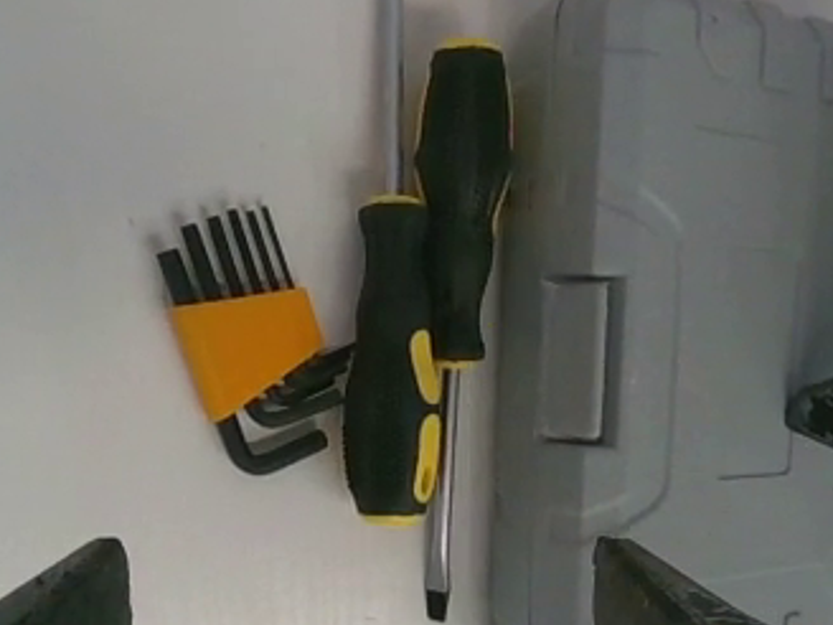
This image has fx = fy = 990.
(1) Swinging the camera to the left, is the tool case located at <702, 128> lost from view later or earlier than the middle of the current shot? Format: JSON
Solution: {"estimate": "earlier"}
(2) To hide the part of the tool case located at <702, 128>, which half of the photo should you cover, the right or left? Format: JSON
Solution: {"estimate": "right"}
